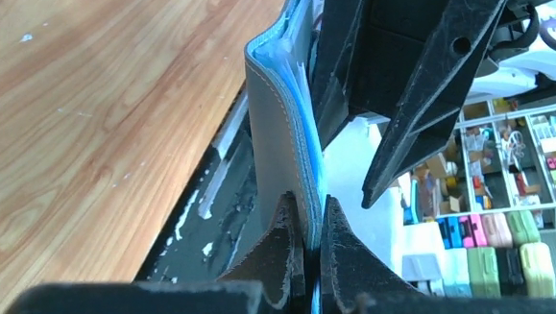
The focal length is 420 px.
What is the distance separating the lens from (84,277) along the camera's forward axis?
0.237m

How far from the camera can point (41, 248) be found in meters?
0.219

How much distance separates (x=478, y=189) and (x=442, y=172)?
0.429 metres

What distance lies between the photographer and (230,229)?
359mm

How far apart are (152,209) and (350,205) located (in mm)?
420

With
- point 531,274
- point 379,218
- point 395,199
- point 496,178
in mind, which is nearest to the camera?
point 379,218

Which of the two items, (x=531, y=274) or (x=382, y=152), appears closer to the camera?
(x=382, y=152)

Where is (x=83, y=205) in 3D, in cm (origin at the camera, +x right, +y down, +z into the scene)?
(-10.9, 2.7, 24.4)

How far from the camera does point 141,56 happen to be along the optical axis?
30.5 centimetres

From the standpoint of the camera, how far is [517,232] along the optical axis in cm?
370.9

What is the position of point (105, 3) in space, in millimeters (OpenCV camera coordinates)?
(-113, -102, 284)

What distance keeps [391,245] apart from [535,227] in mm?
3635

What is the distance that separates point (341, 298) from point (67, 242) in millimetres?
207

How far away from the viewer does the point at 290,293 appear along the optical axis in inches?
2.75

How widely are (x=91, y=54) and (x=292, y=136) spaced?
199 mm

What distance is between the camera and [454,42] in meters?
0.177

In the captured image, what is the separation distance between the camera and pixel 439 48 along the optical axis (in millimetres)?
176

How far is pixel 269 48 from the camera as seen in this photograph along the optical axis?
138mm

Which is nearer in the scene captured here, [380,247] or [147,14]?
[147,14]

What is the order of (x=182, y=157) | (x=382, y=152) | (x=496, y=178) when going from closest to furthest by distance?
(x=382, y=152) → (x=182, y=157) → (x=496, y=178)

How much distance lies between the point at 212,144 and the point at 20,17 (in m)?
0.167

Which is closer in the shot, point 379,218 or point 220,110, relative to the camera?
point 220,110

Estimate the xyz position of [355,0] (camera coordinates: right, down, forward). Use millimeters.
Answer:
(36, -73, 189)
